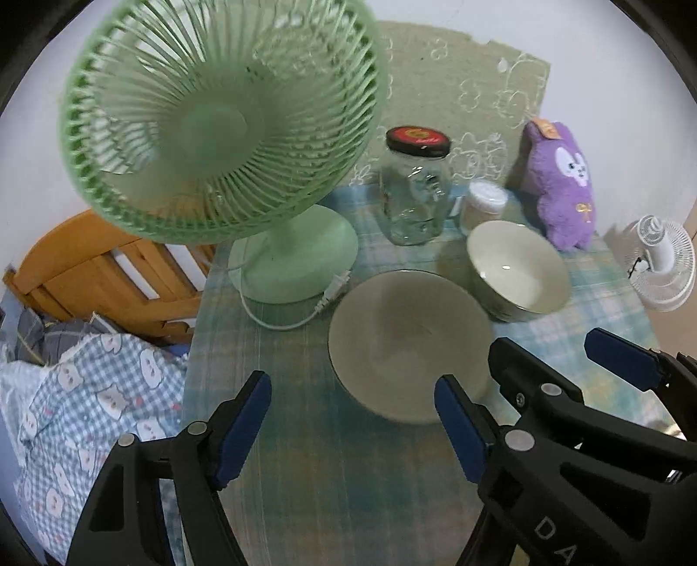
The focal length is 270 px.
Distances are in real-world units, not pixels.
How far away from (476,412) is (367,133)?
0.597 ft

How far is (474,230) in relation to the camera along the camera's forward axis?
0.250m

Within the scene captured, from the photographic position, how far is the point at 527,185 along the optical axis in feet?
1.291

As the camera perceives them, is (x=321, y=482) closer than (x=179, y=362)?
Yes

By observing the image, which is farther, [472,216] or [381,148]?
[381,148]

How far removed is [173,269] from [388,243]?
42.8 centimetres

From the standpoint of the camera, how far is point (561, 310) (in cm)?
26.8

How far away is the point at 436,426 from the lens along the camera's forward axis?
8.30 inches

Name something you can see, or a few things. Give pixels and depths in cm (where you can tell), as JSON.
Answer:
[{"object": "green desk fan", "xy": [218, 122], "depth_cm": 9.6}, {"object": "glass jar", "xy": [414, 196]}, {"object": "whiter bowl", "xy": [519, 270], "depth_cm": 26.9}, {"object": "checked cloth", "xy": [87, 392]}]

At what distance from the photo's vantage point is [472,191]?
0.295 metres

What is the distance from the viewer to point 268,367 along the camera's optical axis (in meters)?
0.252

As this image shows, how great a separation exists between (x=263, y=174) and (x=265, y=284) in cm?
17.3

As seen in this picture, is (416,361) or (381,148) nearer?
(416,361)

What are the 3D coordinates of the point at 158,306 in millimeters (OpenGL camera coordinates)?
(-481, -7, -544)

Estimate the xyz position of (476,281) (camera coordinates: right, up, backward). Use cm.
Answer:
(11.6, 2.0, -23.0)

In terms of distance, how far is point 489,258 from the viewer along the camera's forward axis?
0.264 meters

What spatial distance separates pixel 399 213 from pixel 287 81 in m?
0.214

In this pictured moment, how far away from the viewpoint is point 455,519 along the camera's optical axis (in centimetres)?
15.9
